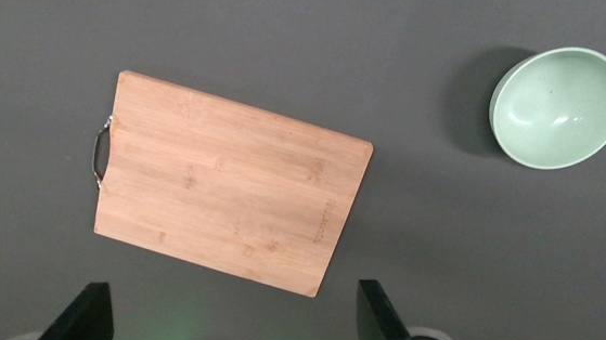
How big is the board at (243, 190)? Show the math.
Real span ≈ 32.8 cm
Edges: (109, 151), (345, 221)
Apparent span = √((345 − 109)² + (221 − 151)²) = 246 px
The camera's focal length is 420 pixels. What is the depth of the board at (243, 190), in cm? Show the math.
Depth = focal length × real span / apparent span = 420 × 32.8 / 246 = 56.0 cm
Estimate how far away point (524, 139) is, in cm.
49.7
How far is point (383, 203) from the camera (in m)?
0.560
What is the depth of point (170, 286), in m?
0.627
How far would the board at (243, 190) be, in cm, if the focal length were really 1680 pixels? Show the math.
Depth = focal length × real span / apparent span = 1680 × 32.8 / 246 = 224.0 cm
